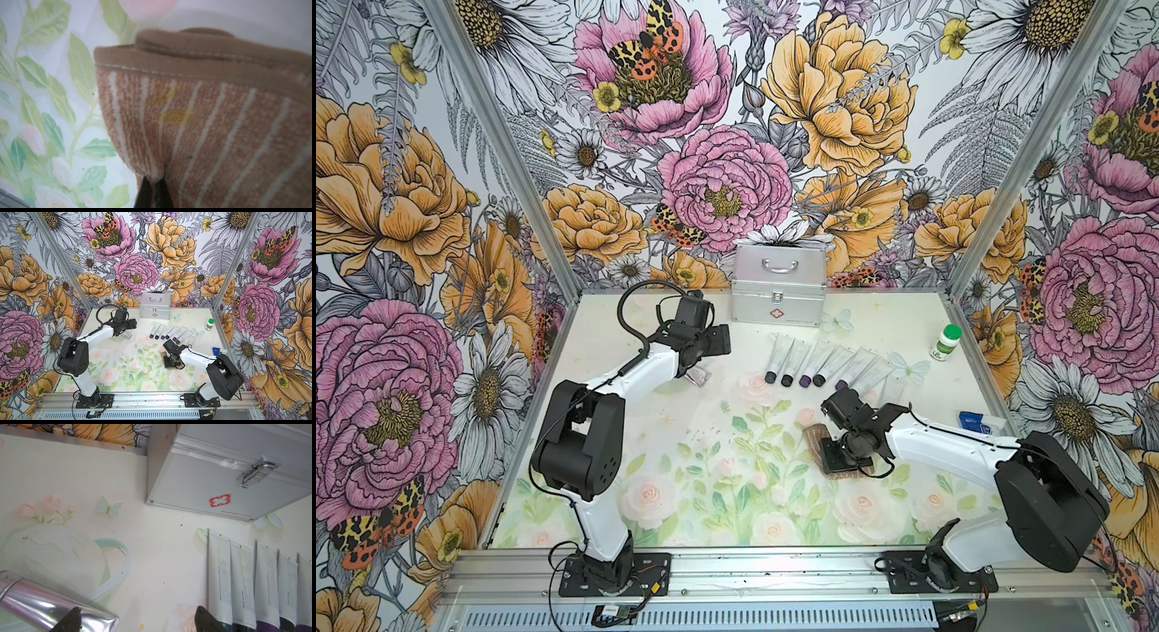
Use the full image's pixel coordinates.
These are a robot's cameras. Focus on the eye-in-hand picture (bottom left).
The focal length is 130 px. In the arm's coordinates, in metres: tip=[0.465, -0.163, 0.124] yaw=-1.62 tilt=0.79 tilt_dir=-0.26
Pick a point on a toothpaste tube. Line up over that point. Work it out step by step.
Toothpaste tube: pixel (41, 601)
Going straight down, the gripper lands at: (125, 599)
Offset right in the image ≈ -0.103 m
Offset up in the image ≈ 0.002 m
Image right, in the arm's axes = (cos(yaw), sin(yaw)) = (cos(-1.62), sin(-1.62)) = (-0.049, -0.999)
Image up, in the arm's axes = (-sin(yaw), cos(yaw)) = (0.999, -0.049)
Move = offset right × image right + offset up × image up = -0.103 × (-0.049, -0.999) + 0.002 × (0.999, -0.049) = (0.007, 0.103) m
Goal = tip + move = (0.465, -0.163) + (0.007, 0.103) = (0.472, -0.060) m
Distance to move = √(0.007² + 0.103²) = 0.103 m
Lined up before moving (within 0.02 m)? 0.103 ≥ 0.02, so no
